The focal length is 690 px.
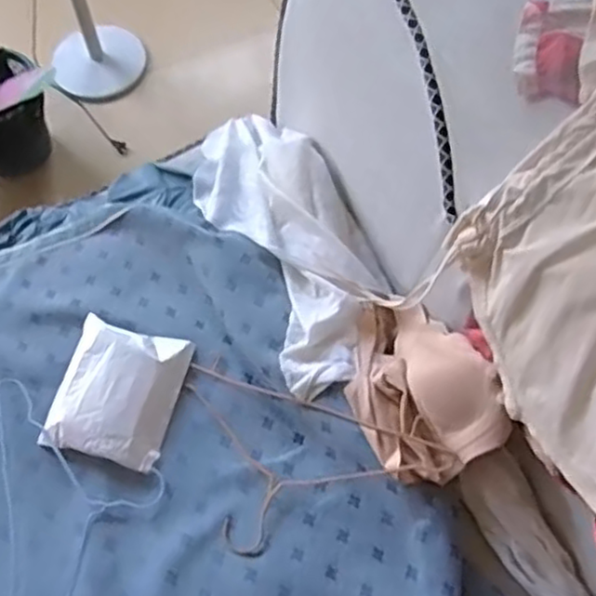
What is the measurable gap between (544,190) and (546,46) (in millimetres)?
156

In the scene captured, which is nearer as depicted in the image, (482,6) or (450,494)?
(482,6)

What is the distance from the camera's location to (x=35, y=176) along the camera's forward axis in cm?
177.3

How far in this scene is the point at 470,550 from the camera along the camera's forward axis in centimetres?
88.0

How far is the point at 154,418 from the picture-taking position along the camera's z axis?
93.6cm

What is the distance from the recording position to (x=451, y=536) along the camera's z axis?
874 mm

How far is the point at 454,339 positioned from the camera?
0.903 metres

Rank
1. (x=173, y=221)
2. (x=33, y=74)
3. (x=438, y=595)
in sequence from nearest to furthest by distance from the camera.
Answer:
(x=438, y=595)
(x=173, y=221)
(x=33, y=74)

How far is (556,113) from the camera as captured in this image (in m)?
0.729

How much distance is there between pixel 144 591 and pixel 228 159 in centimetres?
66.8

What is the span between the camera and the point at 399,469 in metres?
0.867

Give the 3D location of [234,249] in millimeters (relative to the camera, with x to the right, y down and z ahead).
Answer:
(-94, -71, 1003)

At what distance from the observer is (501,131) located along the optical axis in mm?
769

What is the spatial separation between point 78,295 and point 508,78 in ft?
2.192

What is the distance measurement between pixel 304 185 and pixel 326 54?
0.194m

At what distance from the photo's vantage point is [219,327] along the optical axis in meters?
1.000

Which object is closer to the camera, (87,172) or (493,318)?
(493,318)

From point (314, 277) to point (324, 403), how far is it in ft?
0.647

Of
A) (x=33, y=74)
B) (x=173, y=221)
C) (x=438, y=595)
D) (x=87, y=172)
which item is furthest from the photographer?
(x=87, y=172)

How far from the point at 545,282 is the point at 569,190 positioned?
0.316 feet

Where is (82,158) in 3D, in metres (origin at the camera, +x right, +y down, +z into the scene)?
(-0.571, -0.368, 1.786)

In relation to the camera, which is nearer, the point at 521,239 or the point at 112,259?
the point at 521,239

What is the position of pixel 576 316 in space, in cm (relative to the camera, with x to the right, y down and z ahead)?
(28.1, 1.9, 70.8)
